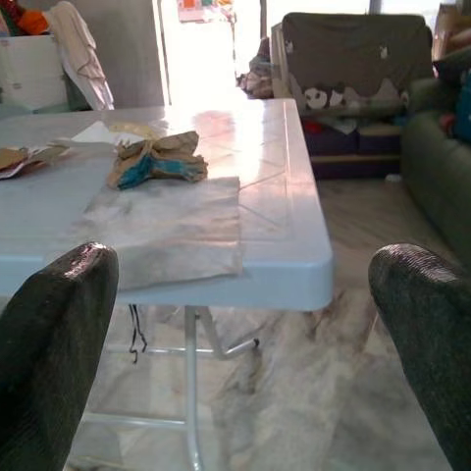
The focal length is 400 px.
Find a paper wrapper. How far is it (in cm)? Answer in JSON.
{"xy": [168, 157], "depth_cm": 43.4}
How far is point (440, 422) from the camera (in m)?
0.074
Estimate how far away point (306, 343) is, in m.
1.195
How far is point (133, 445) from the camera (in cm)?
93.0
